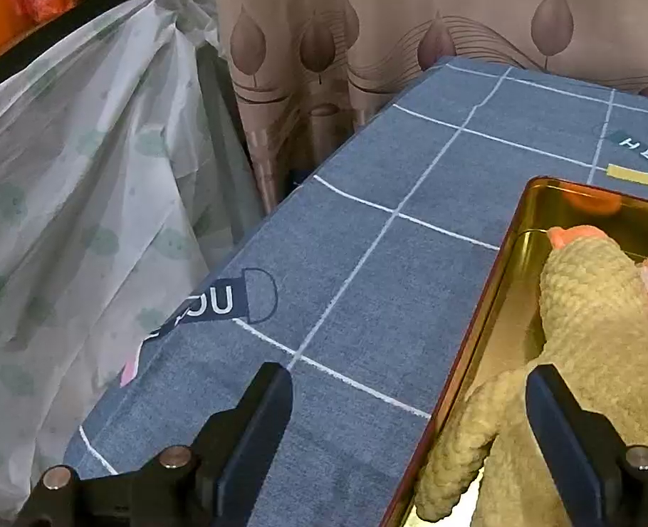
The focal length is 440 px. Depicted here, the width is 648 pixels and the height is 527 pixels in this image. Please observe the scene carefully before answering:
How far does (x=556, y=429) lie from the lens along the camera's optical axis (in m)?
0.081

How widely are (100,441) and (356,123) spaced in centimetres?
52.2

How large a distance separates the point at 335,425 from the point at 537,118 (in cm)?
33.7

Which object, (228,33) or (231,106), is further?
(231,106)

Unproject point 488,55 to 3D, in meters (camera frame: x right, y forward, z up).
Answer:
(0.194, 0.468, 0.258)

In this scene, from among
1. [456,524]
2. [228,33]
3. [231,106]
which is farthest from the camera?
[231,106]

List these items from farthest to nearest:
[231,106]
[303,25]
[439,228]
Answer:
1. [231,106]
2. [303,25]
3. [439,228]

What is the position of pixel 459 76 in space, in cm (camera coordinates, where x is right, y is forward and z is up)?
(14.7, 44.3, 21.2)

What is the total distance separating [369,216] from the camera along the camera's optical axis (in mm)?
317

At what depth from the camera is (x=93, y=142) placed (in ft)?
1.810

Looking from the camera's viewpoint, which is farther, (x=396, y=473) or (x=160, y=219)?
(x=160, y=219)

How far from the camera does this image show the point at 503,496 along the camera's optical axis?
0.127 m

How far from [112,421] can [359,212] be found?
22.6 centimetres

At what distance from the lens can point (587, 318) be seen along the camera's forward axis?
6.26 inches

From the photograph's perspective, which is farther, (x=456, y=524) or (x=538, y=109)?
(x=538, y=109)

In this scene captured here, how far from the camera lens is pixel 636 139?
0.324 meters

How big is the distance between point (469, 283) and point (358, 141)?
0.175 m

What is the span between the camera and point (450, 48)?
1.616ft

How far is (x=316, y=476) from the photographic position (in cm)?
20.4

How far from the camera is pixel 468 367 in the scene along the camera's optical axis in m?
0.185

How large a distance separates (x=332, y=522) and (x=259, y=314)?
136 millimetres

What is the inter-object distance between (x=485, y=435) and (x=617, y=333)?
68 millimetres

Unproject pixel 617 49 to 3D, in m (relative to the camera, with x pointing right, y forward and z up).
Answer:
(0.312, 0.358, 0.239)
